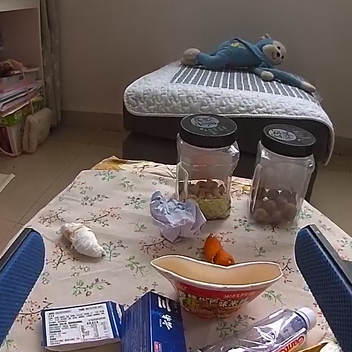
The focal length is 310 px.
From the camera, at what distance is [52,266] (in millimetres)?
430

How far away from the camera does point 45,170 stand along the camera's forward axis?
3.836 feet

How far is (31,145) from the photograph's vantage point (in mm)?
1260

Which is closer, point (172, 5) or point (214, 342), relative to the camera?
point (214, 342)

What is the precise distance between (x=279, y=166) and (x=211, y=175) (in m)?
0.110

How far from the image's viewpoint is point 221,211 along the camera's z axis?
0.542 metres

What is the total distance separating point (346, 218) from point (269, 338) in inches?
32.15

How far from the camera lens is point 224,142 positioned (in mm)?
469

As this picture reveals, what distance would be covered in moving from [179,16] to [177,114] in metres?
0.652

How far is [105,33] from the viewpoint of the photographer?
4.191 ft

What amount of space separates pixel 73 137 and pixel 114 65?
1.286ft

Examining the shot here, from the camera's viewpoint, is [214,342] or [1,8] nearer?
[214,342]

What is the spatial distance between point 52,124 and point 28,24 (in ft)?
1.627

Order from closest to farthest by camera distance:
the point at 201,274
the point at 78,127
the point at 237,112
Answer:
the point at 201,274
the point at 237,112
the point at 78,127

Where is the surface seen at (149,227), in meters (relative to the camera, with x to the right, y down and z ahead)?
(-0.045, 0.087, 0.523)

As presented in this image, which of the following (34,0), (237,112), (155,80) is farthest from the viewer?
(34,0)

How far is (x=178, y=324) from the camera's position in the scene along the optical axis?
30.9 centimetres

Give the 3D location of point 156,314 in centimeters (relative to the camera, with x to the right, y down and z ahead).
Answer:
(-1.9, 14.8, 31.0)

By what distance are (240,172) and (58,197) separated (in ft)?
1.575

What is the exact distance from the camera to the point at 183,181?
0.521m

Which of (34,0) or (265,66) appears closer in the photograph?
(265,66)

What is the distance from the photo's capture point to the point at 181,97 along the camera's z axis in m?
0.795

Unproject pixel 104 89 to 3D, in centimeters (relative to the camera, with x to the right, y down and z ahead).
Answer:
(-34.0, -40.5, 141.9)
